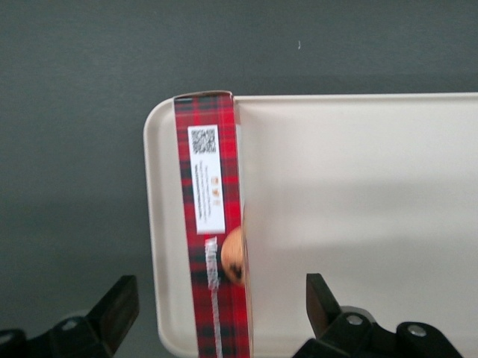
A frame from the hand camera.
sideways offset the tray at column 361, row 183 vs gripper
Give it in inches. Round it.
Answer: right 5
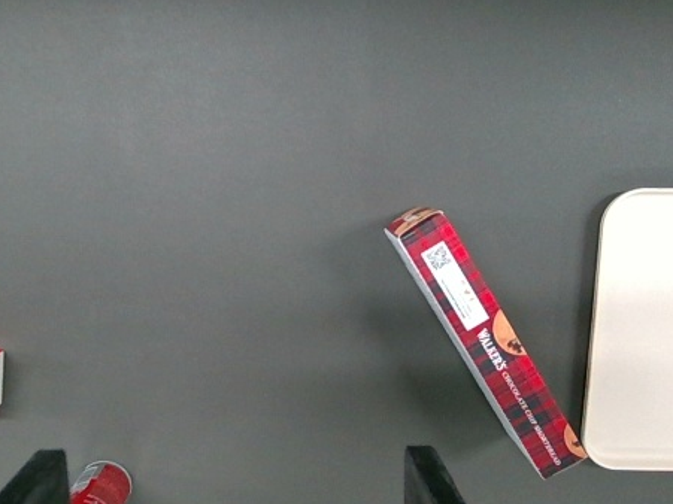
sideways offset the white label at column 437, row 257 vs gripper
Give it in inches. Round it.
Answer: right 6
